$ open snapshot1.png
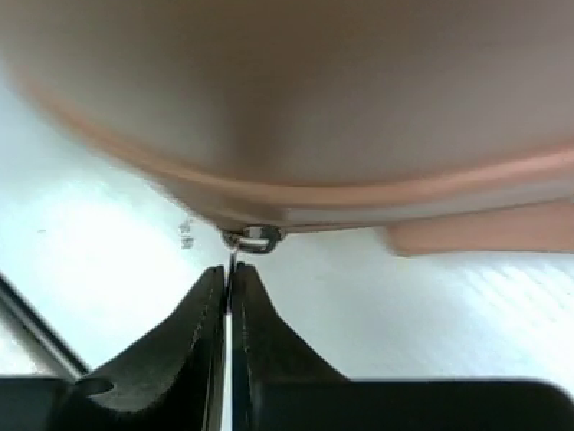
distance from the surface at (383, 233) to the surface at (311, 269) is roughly 0.032 metres
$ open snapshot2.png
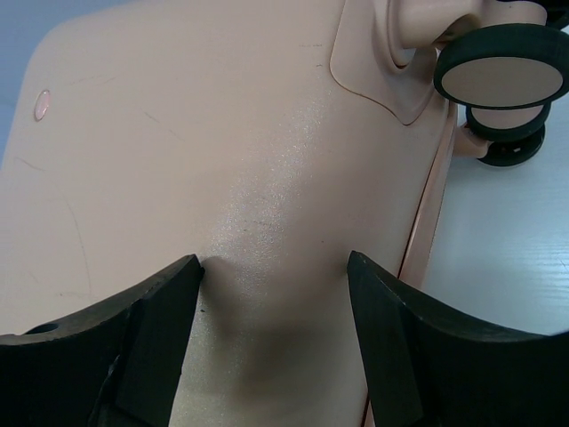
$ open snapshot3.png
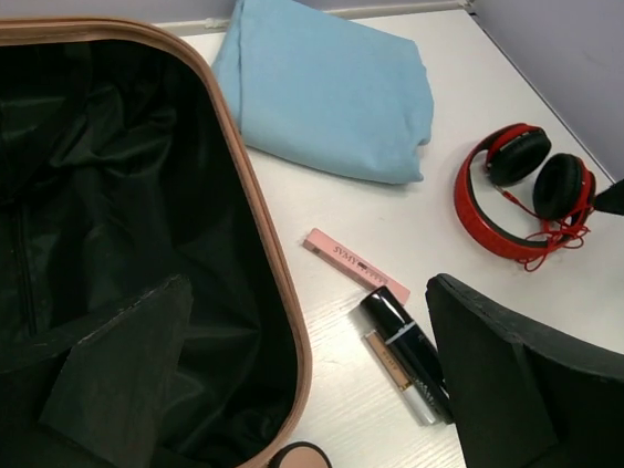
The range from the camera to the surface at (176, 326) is 0.139 metres.
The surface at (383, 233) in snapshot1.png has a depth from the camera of 0.227 metres.
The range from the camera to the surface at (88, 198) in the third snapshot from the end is 0.246 metres.
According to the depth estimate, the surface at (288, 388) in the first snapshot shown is 0.033 metres from the camera.
